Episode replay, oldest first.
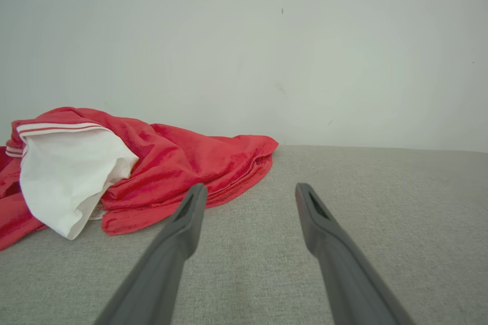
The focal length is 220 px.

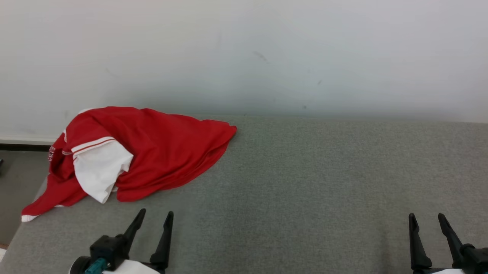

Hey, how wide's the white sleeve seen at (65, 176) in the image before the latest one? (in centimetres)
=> 10.2cm.
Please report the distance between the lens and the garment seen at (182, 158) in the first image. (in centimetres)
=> 27.1cm.
